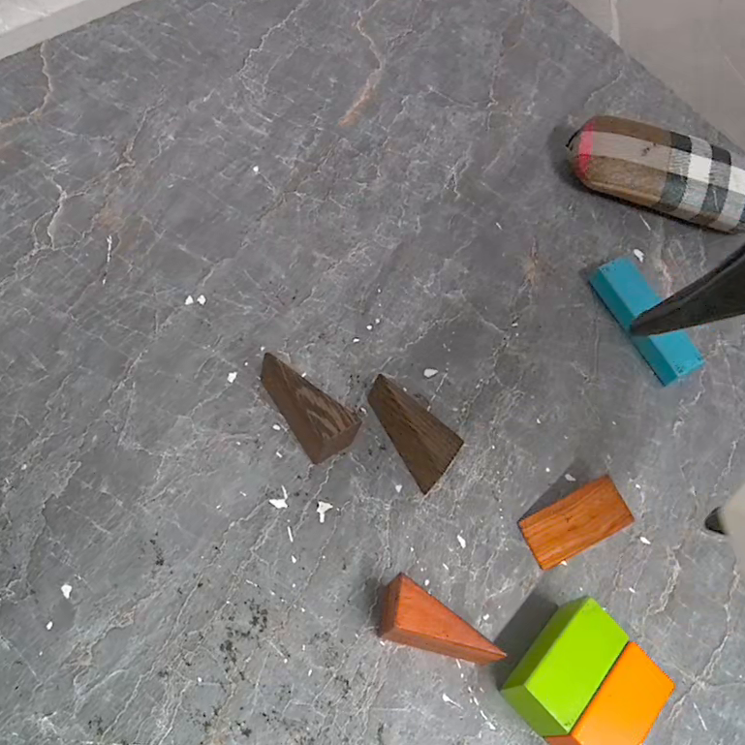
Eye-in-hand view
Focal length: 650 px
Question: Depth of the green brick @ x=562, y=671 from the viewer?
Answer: 318 millimeters

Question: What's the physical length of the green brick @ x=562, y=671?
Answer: 66 millimeters

